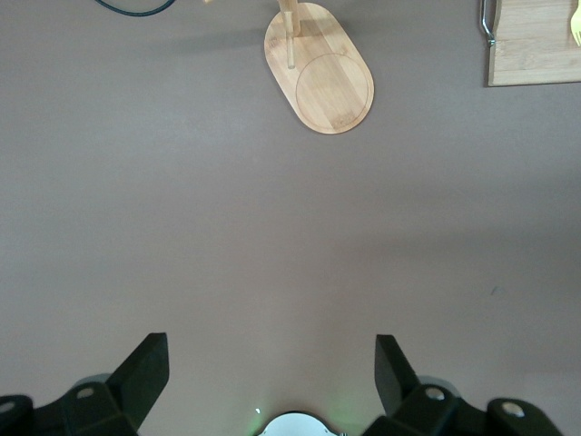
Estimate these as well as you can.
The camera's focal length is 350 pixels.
Where along the depth axis is the spot at pixel column 520, row 68, counting from the camera?
Estimated at 21.8 inches.

Kindly provide the distance between the spot at pixel column 520, row 68 and the spot at pixel column 359, row 397.
They're about 25.8 inches apart.

Can you estimate how far the spot at pixel column 199, row 77 is from the spot at pixel column 348, row 146?
Just about 11.0 inches.

What's the range from the camera to the spot at pixel column 445, row 37?
Close to 22.3 inches.

is the spot at pixel column 410, row 239 closer than 40 inches to the camera
(Y/N)
Y.

